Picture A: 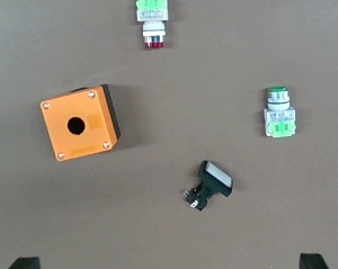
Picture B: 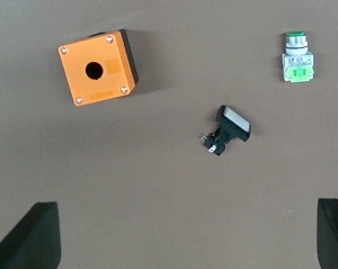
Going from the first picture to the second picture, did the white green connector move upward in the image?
yes
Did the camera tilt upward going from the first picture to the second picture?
no
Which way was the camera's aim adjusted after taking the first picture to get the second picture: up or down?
down
